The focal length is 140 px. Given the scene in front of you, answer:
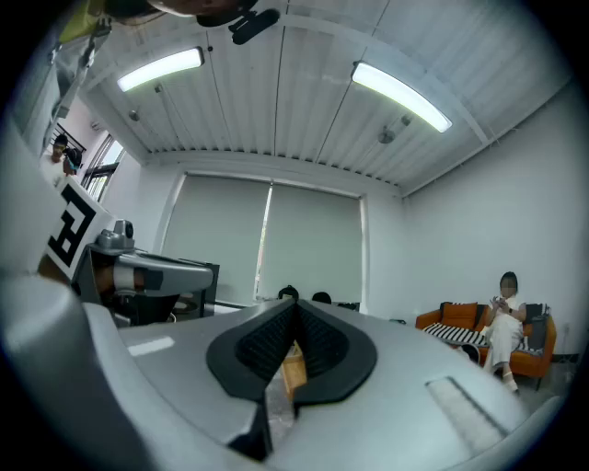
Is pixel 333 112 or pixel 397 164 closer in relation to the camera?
pixel 333 112

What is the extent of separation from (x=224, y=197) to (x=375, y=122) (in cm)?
265.1

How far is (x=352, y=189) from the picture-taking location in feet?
8.283

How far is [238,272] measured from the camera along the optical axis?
205.9cm

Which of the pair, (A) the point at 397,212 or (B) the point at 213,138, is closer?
(B) the point at 213,138

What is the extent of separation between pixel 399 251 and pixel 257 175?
10.002 ft

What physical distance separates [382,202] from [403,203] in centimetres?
66.6

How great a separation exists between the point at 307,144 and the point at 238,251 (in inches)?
80.42

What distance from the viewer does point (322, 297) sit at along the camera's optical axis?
203.0cm

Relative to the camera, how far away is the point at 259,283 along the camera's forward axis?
2065mm

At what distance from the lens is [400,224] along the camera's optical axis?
2.499 metres

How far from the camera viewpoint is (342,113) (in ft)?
4.567

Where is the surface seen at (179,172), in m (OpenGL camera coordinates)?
(-2.352, 1.202, -2.161)

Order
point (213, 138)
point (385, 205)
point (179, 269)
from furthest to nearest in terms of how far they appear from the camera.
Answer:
point (385, 205) > point (213, 138) > point (179, 269)

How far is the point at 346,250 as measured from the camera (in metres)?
2.371

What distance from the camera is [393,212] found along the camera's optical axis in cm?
253.7

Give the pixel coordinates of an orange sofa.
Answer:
(460, 317)

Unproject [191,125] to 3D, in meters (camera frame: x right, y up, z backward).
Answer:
(-1.699, 1.735, -1.596)
